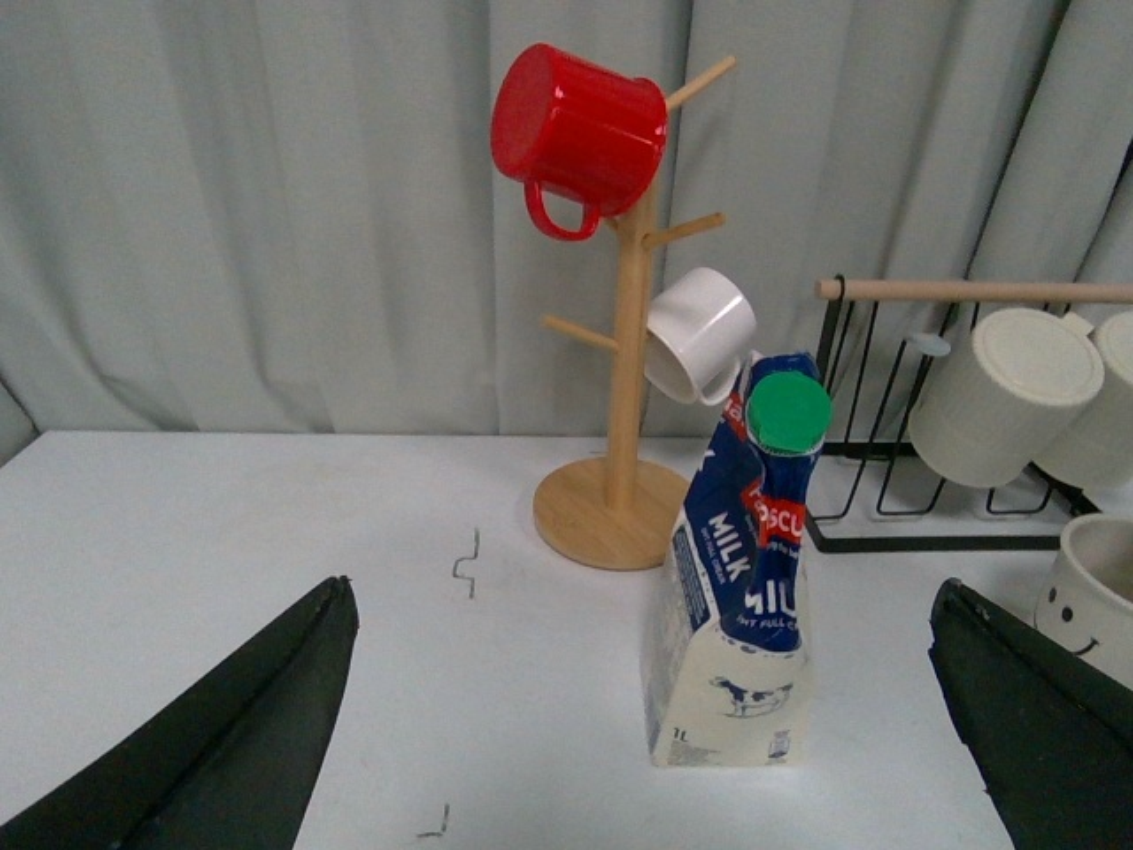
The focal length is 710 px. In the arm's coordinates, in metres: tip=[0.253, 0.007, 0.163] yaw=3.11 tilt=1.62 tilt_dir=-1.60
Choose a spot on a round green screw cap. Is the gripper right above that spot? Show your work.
Round green screw cap: at (788, 406)
Going straight down, the gripper lands: below the picture
Error right in the picture ≈ 0.077 m
Error up in the picture ≈ 0.162 m
Picture right, in the arm's axes = (cos(yaw), sin(yaw)) = (cos(3.11), sin(3.11)) = (-1.000, 0.032)
Picture up, in the arm's axes = (-sin(yaw), cos(yaw)) = (-0.032, -1.000)
Move = error right * picture right + error up * picture up = 0.077 * (-1.000, 0.032) + 0.162 * (-0.032, -1.000) = (-0.082, -0.160) m
Target = tip + move = (0.253, 0.007) + (-0.082, -0.160) = (0.171, -0.153) m
Length of the move = sqrt((-0.082)^2 + (-0.160)^2) = 0.180 m
Lined up (within 0.02 m)? 0.180 >= 0.02, so no
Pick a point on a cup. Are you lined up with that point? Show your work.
Cup: at (579, 131)
Going straight down, the gripper lands: below the picture
Error right in the picture ≈ -0.003 m
Error up in the picture ≈ 0.297 m
Picture right, in the arm's axes = (cos(yaw), sin(yaw)) = (cos(3.11), sin(3.11)) = (-1.000, 0.032)
Picture up, in the arm's axes = (-sin(yaw), cos(yaw)) = (-0.032, -1.000)
Move = error right * picture right + error up * picture up = -0.003 * (-1.000, 0.032) + 0.297 * (-0.032, -1.000) = (-0.007, -0.297) m
Target = tip + move = (0.253, 0.007) + (-0.007, -0.297) = (0.246, -0.290) m
Length of the move = sqrt((-0.007)^2 + (-0.297)^2) = 0.297 m
Lined up (within 0.02 m)? 0.297 >= 0.02, so no
